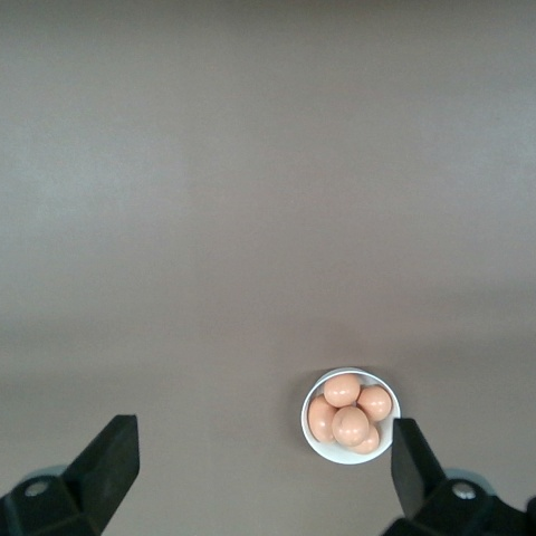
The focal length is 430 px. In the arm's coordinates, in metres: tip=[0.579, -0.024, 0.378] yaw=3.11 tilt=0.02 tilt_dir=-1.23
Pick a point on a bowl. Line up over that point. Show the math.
Bowl: pixel (335, 452)
Where the gripper would land: (287, 287)
Gap right in the picture: about 0.056 m
Gap up in the picture: about -0.198 m
Picture right, in the arm's axes = (cos(yaw), sin(yaw)) = (cos(3.11), sin(3.11)) = (-1.000, 0.032)
Picture up, in the arm's axes = (-sin(yaw), cos(yaw)) = (-0.032, -1.000)
Move = gap right * picture right + gap up * picture up = 0.056 * (-1.000, 0.032) + (-0.198) * (-0.032, -1.000) = (-0.050, 0.200) m
Target = tip + move = (0.579, -0.024) + (-0.050, 0.200) = (0.529, 0.176) m
Length of the move = sqrt((-0.050)^2 + 0.200^2) = 0.206 m
Lined up already (within 0.02 m)? 0.206 >= 0.02, so no
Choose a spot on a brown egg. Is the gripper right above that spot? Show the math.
Brown egg: pixel (341, 388)
Where the gripper would land: (287, 287)
Gap right in the picture: about 0.062 m
Gap up in the picture: about -0.113 m
Picture right, in the arm's axes = (cos(yaw), sin(yaw)) = (cos(3.11), sin(3.11)) = (-1.000, 0.032)
Picture up, in the arm's axes = (-sin(yaw), cos(yaw)) = (-0.032, -1.000)
Move = gap right * picture right + gap up * picture up = 0.062 * (-1.000, 0.032) + (-0.113) * (-0.032, -1.000) = (-0.058, 0.115) m
Target = tip + move = (0.579, -0.024) + (-0.058, 0.115) = (0.521, 0.091) m
Length of the move = sqrt((-0.058)^2 + 0.115^2) = 0.129 m
Lined up (within 0.02 m)? 0.129 >= 0.02, so no
